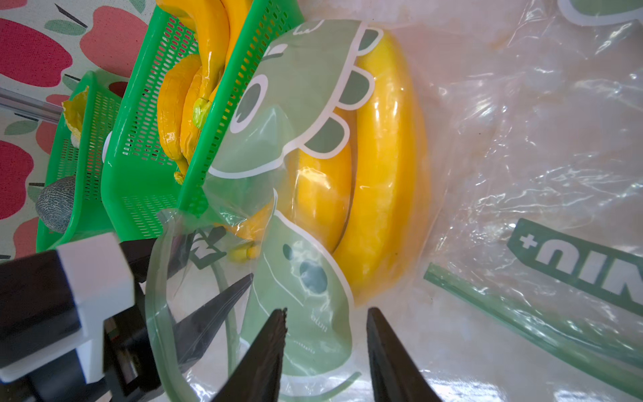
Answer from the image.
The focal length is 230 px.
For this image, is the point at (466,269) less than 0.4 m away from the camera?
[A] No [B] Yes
B
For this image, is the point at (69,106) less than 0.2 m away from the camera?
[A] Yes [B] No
B
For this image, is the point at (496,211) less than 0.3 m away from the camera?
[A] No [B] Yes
B
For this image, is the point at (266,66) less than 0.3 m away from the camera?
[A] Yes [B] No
A
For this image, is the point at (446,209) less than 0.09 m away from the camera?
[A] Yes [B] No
B
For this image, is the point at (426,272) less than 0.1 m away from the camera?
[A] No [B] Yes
A
